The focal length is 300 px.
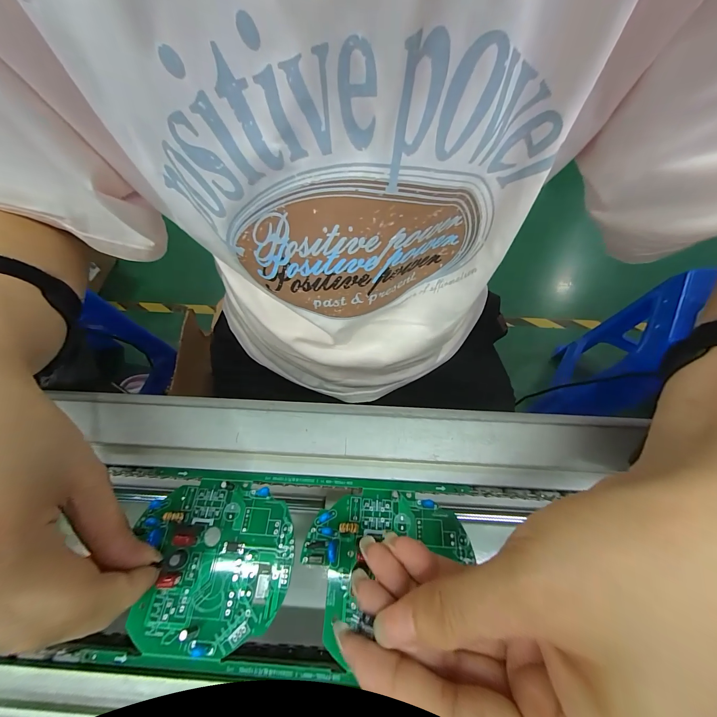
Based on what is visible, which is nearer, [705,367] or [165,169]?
[705,367]

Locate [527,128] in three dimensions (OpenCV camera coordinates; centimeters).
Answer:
(8.7, -11.8, 15.4)

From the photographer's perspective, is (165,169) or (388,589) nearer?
(388,589)

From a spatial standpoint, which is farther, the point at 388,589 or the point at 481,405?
the point at 481,405

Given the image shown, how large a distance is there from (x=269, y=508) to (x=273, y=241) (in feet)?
0.554

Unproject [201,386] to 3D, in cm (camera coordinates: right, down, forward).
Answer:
(-42.5, 7.7, 81.8)

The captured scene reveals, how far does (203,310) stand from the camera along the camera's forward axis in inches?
46.34

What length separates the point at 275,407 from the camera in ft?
0.697

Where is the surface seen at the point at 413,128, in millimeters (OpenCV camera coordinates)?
(25, -106, 139)

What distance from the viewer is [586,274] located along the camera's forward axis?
4.015 ft

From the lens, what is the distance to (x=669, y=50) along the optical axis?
124 mm

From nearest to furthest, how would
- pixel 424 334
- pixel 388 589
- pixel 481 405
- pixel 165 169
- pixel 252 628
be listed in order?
pixel 388 589, pixel 252 628, pixel 165 169, pixel 424 334, pixel 481 405

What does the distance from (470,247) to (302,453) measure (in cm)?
18.0

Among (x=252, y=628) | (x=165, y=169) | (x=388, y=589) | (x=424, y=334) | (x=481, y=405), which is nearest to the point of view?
(x=388, y=589)

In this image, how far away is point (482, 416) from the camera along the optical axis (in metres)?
0.205

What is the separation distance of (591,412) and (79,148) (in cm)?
90.7

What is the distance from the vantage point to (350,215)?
17.4 cm

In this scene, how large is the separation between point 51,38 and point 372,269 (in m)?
0.195

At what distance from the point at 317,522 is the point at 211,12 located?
0.256m

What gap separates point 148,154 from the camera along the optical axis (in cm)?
18.0

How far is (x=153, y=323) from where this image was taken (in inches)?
47.40

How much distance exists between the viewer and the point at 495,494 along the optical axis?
19.4 centimetres

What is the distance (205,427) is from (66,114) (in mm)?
203
